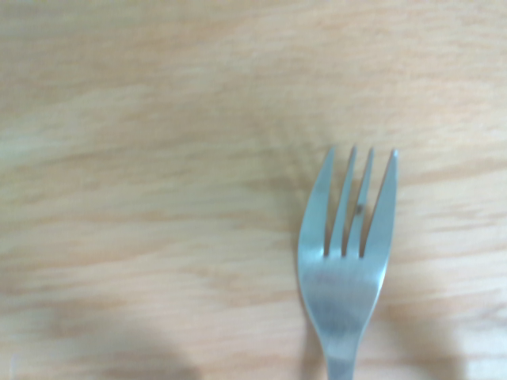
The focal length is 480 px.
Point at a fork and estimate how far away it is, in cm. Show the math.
Position in the image: (341, 280)
Edges: (298, 255), (386, 268)
Size in the image = sqrt((386 - 298)^2 + (268 - 255)^2) = 89 px
Real size: about 2.8 cm
Distance from the camera = focal length * real size / size in the image = 480 * 2.8 / 89 = 15.1 cm
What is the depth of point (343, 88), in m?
0.157
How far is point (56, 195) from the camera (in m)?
0.154
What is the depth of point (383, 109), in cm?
15.7
